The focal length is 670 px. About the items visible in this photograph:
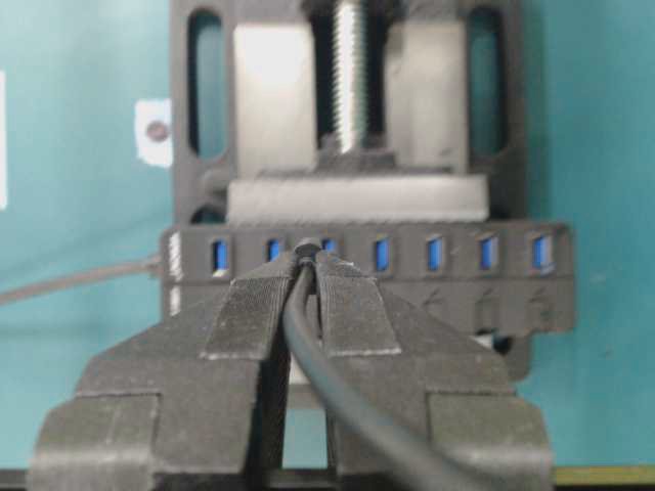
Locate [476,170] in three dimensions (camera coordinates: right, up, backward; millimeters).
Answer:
(68, 37, -298)

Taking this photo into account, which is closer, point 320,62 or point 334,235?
point 334,235

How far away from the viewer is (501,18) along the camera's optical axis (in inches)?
11.95

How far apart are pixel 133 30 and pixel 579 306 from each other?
24.5cm

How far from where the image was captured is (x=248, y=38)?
0.282 metres

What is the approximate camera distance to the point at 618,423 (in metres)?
0.313

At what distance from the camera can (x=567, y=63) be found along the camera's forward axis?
312mm

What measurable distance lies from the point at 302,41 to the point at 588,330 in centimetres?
18.7

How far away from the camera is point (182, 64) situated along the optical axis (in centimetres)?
30.2

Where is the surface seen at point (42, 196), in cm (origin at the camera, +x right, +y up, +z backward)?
(-13.0, 2.6, -30.7)

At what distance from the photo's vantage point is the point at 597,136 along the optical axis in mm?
312

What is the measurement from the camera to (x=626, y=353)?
1.026 ft

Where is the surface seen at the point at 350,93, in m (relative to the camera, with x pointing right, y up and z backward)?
(0.011, 0.065, -0.268)

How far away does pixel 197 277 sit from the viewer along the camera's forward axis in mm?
254

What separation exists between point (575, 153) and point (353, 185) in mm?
122

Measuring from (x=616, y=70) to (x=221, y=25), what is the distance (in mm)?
186

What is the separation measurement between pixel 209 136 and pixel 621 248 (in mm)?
200

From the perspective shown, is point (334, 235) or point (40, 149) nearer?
point (334, 235)

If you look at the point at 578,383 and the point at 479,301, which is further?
the point at 578,383

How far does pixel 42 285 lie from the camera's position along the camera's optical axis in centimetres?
27.3

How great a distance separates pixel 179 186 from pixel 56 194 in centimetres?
5.9
